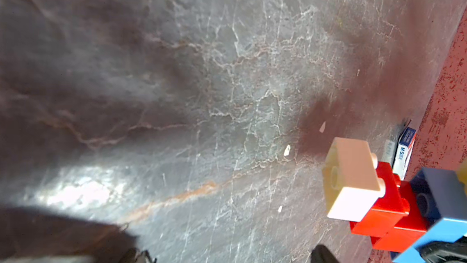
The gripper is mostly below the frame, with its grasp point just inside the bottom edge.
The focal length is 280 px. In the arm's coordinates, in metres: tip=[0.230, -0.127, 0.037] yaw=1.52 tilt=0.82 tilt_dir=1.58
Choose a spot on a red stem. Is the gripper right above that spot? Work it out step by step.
Red stem: at (386, 213)
Where the gripper would land: (177, 216)
Gap right in the picture ≈ 0.096 m
Gap up in the picture ≈ -0.030 m
Picture right, in the arm's axes = (cos(yaw), sin(yaw)) = (cos(1.52), sin(1.52)) = (0.051, 0.999)
Picture up, in the arm's axes = (-sin(yaw), cos(yaw)) = (-0.999, 0.051)
Move = gap right × picture right + gap up × picture up = 0.096 × (0.051, 0.999) + (-0.030) × (-0.999, 0.051) = (0.035, 0.094) m
New position = tip + move = (0.230, -0.127) + (0.035, 0.094) = (0.265, -0.033) m
Distance to move = √(0.035² + 0.094²) = 0.100 m
Lined up (within 0.02 m)? 0.100 ≥ 0.02, so no
